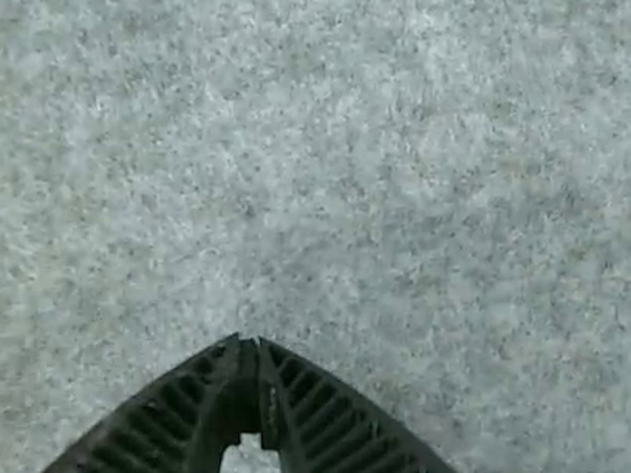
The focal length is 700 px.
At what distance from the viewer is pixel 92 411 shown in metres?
0.139

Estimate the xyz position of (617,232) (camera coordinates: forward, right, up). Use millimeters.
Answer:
(147, 62, 1)

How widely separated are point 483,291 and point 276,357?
0.047 metres

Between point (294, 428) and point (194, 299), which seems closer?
point (294, 428)

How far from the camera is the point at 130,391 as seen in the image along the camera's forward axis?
0.140 meters

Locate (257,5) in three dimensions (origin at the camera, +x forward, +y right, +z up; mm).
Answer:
(146, -12, 47)

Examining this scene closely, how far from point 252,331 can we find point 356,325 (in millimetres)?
21

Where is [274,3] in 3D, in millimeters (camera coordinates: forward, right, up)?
(146, -8, 48)

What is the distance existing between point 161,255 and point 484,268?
0.217ft

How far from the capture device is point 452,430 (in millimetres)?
143

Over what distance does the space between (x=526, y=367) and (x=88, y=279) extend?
91 mm

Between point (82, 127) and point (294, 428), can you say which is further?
point (82, 127)

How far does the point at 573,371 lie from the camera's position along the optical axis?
0.144 metres

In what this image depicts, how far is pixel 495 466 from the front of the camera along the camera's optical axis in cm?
14.3

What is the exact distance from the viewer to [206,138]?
144 mm

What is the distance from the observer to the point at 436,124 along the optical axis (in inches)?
5.75

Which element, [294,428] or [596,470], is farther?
[596,470]

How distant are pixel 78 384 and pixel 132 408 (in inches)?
1.57

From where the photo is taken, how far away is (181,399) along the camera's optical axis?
110 mm

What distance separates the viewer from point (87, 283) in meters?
0.141

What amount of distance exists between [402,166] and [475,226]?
19 mm
